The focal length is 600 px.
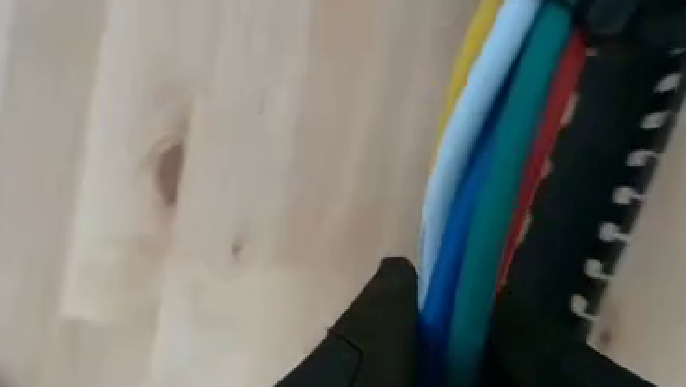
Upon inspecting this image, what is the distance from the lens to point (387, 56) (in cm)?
24.1

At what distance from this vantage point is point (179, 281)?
25.9 centimetres

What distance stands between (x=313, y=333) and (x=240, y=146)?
8.3cm

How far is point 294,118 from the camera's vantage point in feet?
0.813

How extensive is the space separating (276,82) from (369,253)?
7.9cm

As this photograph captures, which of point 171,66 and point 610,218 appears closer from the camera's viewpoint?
point 610,218

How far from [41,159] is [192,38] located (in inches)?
3.32

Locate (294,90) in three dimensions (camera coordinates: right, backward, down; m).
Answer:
(-0.019, -0.247, -0.042)

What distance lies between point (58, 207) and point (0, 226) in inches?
1.11

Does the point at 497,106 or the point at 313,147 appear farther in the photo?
the point at 313,147

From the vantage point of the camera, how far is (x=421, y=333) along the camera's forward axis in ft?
0.254

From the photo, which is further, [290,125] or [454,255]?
[290,125]

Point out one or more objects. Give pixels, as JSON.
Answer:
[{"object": "cables", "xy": [504, 129]}]

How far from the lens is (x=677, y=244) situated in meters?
0.227

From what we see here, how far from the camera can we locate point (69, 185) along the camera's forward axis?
26.4 centimetres

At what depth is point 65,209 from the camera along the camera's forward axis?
265 millimetres

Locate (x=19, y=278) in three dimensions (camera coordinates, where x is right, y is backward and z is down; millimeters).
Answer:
(-140, -270, 37)

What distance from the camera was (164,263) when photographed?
0.850ft
